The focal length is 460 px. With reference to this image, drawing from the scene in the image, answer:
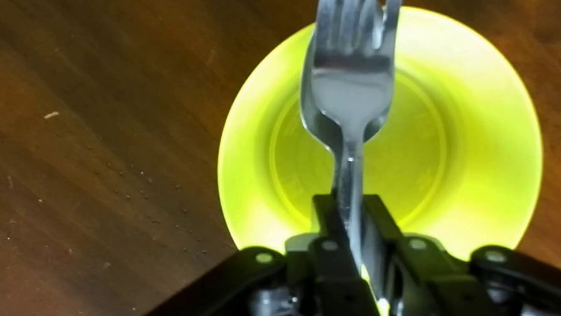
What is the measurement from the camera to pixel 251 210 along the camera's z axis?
19.7 centimetres

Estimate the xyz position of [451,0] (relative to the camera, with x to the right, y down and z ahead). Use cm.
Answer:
(7.5, -6.9, 20.9)

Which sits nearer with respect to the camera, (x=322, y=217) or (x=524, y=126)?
(x=322, y=217)

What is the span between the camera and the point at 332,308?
0.305ft

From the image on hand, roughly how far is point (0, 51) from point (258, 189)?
0.135 metres

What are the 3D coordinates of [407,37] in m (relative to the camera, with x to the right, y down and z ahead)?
(0.049, -0.046, 0.183)

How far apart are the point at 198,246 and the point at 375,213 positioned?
0.358ft

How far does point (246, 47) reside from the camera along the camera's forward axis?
21.2 centimetres

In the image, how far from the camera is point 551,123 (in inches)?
8.66

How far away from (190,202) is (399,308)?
12.6 cm

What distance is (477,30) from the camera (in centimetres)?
21.2

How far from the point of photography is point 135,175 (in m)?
0.223

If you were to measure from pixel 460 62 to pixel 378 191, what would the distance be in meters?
0.071

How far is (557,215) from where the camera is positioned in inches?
9.00

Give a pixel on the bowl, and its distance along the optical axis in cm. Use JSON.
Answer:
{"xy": [488, 152], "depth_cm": 19.9}

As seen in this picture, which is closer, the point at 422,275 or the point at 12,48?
the point at 422,275

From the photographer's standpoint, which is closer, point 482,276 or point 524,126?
point 482,276

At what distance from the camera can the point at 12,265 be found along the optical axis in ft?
0.759
